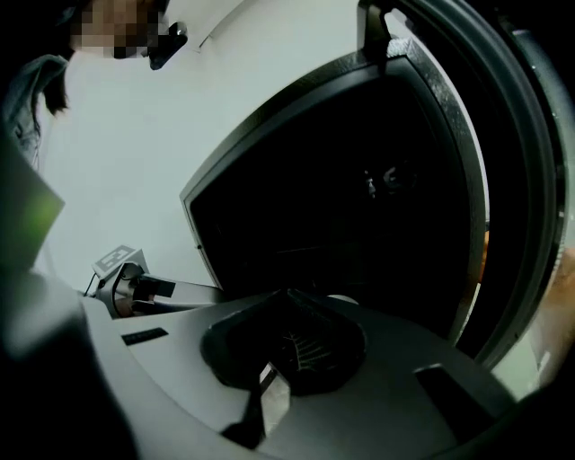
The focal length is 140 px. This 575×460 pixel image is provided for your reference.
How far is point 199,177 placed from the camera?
0.170m

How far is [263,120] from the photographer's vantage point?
3.97 inches

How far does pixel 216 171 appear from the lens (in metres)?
0.149

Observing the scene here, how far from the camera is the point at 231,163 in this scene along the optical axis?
135 mm

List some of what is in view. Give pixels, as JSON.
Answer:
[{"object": "plate", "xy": [343, 300]}]

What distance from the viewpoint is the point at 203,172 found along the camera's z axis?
163mm

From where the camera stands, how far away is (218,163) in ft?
0.470

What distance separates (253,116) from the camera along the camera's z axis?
0.103 m
